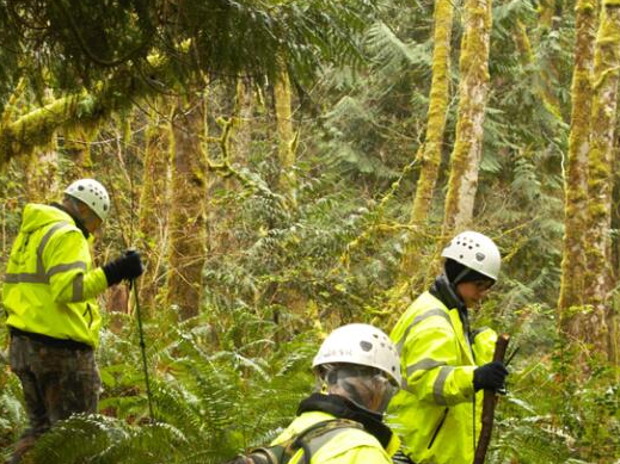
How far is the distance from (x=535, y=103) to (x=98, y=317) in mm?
18066

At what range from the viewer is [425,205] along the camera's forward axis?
15.6m

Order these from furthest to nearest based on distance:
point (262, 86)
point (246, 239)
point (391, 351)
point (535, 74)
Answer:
point (535, 74) > point (246, 239) > point (262, 86) > point (391, 351)

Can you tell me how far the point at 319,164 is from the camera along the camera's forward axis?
26403mm

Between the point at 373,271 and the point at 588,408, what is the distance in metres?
7.81

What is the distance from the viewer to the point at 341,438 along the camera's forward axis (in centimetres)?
348

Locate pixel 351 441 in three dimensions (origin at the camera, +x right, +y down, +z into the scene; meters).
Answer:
(0.14, 0.71, 3.46)

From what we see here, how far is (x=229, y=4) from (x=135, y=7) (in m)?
0.52

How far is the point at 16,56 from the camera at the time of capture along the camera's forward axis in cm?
617

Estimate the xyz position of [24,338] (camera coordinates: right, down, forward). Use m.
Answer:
(-1.99, 0.73, 6.95)

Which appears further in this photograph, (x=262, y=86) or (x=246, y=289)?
(x=246, y=289)

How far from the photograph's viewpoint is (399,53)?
24.0m

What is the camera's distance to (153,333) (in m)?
11.0

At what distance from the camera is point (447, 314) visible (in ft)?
18.6

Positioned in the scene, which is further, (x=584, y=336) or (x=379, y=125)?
(x=379, y=125)

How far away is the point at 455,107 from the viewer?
2403 centimetres

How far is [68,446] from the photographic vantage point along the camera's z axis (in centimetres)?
557

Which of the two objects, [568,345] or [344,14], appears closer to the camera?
[344,14]

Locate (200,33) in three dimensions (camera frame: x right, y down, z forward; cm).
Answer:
(-61, -109, 574)

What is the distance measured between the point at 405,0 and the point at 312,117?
185 inches

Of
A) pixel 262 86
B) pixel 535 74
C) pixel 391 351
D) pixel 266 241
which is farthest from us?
pixel 535 74

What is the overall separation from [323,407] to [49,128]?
8021 millimetres

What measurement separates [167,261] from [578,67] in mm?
5597
